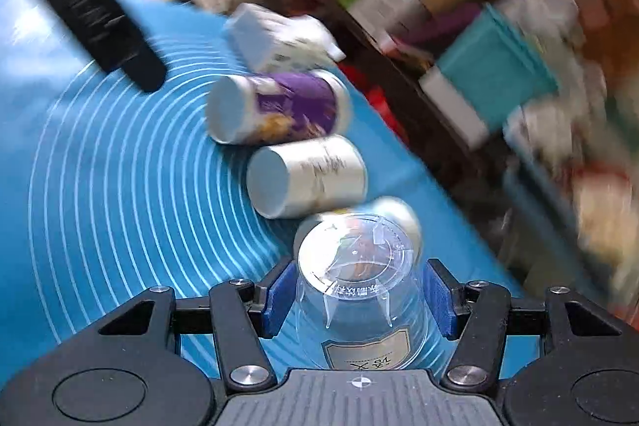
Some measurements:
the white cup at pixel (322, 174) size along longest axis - 94 millimeters
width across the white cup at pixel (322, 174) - 54 millimeters
